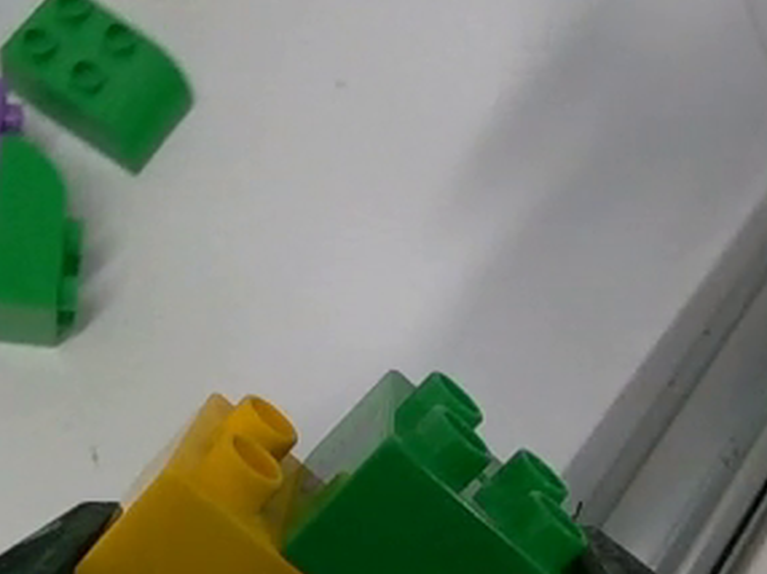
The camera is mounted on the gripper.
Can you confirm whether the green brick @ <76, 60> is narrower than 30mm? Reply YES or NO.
NO.
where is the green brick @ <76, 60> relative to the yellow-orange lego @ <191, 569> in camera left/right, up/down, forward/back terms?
Left by 63mm, up by 119mm, forward by 174mm.
